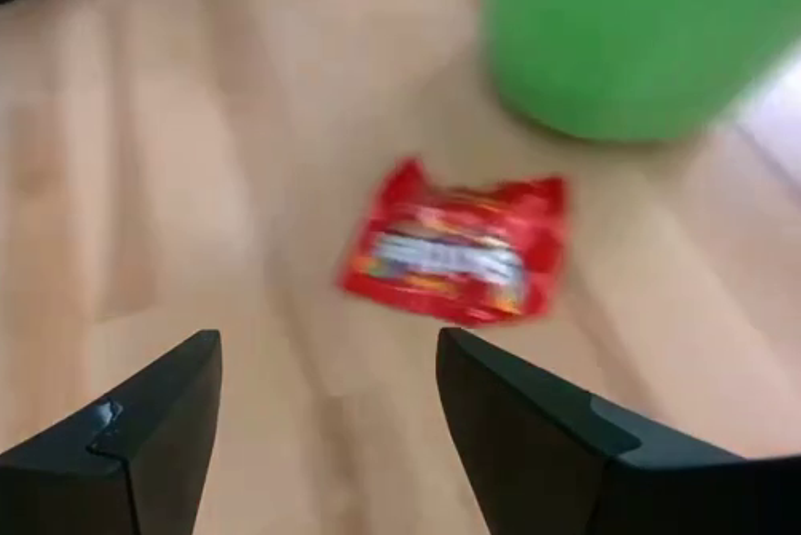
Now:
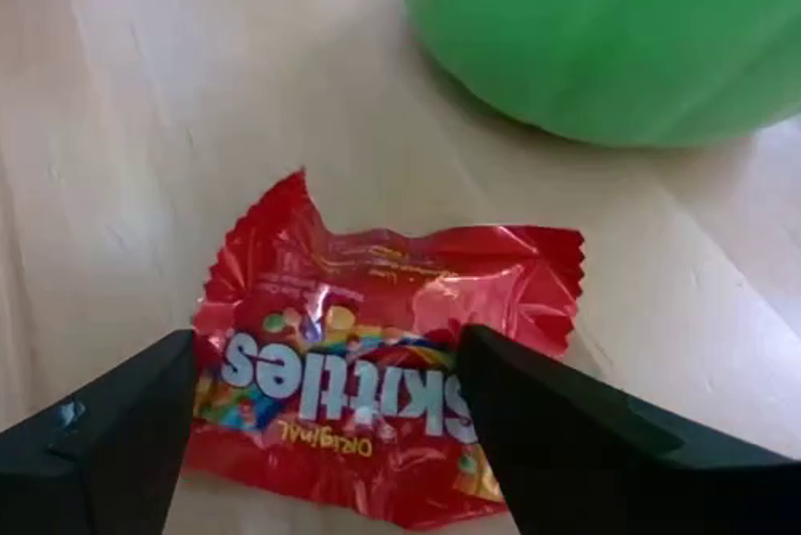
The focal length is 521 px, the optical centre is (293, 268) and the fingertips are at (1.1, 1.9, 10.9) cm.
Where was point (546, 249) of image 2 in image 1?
[553, 195]
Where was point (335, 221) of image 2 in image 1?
[436, 179]
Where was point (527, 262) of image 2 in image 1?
[541, 198]
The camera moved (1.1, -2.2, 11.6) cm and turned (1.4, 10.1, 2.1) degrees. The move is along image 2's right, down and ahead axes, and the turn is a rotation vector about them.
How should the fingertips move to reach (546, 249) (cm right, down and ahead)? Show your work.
Same point in image 1: (553, 195)
Lens distortion: small
With the camera's turn undone = (553, 195) rotated by (-1.4, -10.1, -2.1) degrees = (444, 205)
Disparity in x = 444 − 546 = -102 px
Pixels from centre = 444 − 293 = 151 px
Depth = (focal length × move right − pixels from centre × move ahead) / disparity = (521 × 1.1 − 151 × 11.6) / (-102) = (573.1 − 1751.6) / (-102) = -1178.5 / (-102) = 11.6 cm
Right of the camera = (x − centre x) × depth / focal length = (546 − 293) × 11.6 / 521 = 5.6 cm
Down from the camera = (y − centre y) × depth / focal length = (249 − 268) × 11.6 / 521 = -0.4 cm
Offset = (right, down, depth) − fingertips = (5.6, -0.4, 11.6) − (1.1, 1.9, 10.9) = (4.5, -2.3, 0.7) cm
Would the fingertips close on that exact spot? no
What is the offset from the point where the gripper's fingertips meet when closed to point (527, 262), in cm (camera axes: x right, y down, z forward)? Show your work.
Same point in image 1: (541, 198)
Lens distortion: small
With the camera's turn undone = (541, 198) rotated by (-1.4, -10.1, -2.1) degrees = (433, 208)
Disparity in x = 433 − 527 = -94 px
Pixels from centre = 433 − 293 = 140 px
Depth = (focal length × move right − pixels from centre × move ahead) / disparity = (521 × 1.1 − 140 × 11.6) / (-94) = (573.1 − 1624) / (-94) = -1050.9 / (-94) = 11.2 cm
Right of the camera = (x − centre x) × depth / focal length = (527 − 293) × 11.2 / 521 = 5.0 cm
Down from the camera = (y − centre y) × depth / focal length = (262 − 268) × 11.2 / 521 = -0.1 cm
Offset = (right, down, depth) − fingertips = (5.0, -0.1, 11.2) − (1.1, 1.9, 10.9) = (3.9, -2.0, 0.3) cm
Would the fingertips close on that exact spot? maybe
